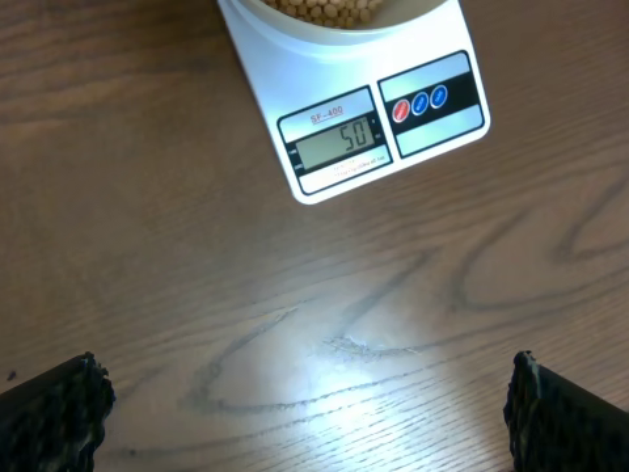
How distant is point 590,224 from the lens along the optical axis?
0.33 m

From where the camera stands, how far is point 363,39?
20.7cm

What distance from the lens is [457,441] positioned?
33.8 cm

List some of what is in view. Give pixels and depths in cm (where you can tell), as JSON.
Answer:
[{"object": "beans", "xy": [336, 11]}, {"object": "scale", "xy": [381, 125], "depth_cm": 29.0}]

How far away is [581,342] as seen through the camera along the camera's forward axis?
343 mm

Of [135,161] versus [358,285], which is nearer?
[135,161]

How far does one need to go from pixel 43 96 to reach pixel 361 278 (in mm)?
250

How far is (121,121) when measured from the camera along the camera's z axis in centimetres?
28.6

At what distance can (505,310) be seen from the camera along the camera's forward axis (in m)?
0.33

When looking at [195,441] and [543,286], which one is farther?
[543,286]

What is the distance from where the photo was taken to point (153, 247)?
0.972 ft

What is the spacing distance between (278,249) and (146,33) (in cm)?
17.1

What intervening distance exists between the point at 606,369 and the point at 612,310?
5.0 cm

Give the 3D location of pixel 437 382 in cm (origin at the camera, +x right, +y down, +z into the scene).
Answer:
(9.5, 11.4, 33.1)

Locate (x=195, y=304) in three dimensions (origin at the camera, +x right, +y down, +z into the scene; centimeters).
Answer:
(-8.5, 4.9, 30.3)

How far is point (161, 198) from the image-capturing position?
0.964 ft

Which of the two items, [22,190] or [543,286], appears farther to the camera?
[543,286]

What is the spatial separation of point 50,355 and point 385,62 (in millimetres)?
306
